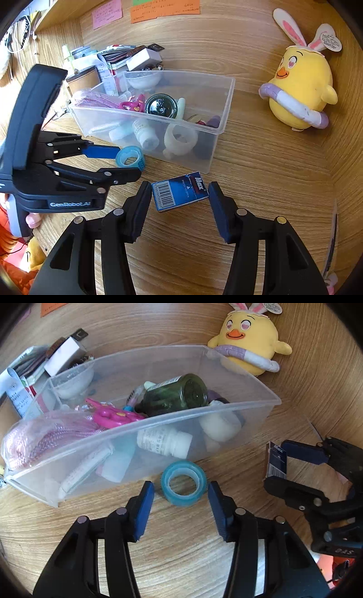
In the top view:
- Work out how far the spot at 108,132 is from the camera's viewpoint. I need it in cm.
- approx. 20 centimetres
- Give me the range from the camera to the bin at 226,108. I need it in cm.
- approx. 13 centimetres
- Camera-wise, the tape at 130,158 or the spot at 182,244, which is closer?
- the spot at 182,244
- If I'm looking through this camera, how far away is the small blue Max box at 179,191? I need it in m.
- approx. 0.12 metres
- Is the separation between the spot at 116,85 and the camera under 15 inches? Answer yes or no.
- yes
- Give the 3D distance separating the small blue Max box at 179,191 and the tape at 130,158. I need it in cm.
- approx. 11 centimetres
